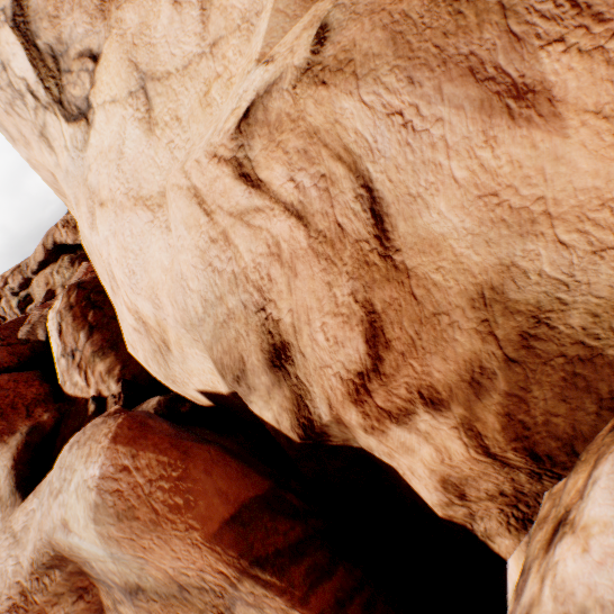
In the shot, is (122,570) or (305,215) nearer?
(305,215)

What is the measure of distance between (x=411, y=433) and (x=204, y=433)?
273cm

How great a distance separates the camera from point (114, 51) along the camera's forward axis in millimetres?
5233

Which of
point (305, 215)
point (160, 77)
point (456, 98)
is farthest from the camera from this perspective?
point (160, 77)

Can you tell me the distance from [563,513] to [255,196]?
3422 millimetres

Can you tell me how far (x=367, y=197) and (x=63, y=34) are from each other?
6.88 m

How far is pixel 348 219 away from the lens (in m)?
3.15

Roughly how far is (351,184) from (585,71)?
5.44 ft

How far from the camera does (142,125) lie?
5.11 metres

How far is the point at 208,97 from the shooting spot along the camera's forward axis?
446 centimetres

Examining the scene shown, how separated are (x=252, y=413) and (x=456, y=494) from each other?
2588 mm

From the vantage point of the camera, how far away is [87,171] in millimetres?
6249

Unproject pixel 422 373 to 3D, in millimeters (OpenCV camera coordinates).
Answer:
(941, 545, 3057)

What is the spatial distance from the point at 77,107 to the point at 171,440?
20.3ft

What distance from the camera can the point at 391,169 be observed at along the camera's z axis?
9.43 ft

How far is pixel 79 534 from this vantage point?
3.98m

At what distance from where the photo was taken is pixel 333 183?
314 cm

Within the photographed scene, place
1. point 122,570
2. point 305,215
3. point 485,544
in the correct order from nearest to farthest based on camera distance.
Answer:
point 305,215 < point 485,544 < point 122,570

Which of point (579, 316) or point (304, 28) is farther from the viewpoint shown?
point (304, 28)

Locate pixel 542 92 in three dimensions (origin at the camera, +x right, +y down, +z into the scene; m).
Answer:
(1.60, -1.47, 2.49)

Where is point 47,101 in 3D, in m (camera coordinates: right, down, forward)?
(-5.11, -4.05, 6.64)

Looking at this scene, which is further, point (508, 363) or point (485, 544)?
point (485, 544)

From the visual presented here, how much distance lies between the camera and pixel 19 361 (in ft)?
36.1
